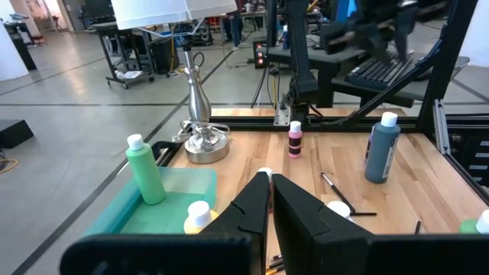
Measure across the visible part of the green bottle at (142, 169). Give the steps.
Real size ≈ 4.0 cm
Edge pixels: (133, 173), (155, 165)
Apparent size = √((155 - 133)² + (173 - 165)²) = 23 px
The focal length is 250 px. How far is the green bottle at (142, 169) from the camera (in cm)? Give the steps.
Distance from the camera = focal length × real size / apparent size = 250 × 4.0 / 23 = 43.5 cm
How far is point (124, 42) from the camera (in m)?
3.59
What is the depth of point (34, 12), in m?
4.72
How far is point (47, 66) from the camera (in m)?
4.24
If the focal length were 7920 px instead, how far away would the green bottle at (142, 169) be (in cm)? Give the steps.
Distance from the camera = focal length × real size / apparent size = 7920 × 4.0 / 23 = 1377.4 cm
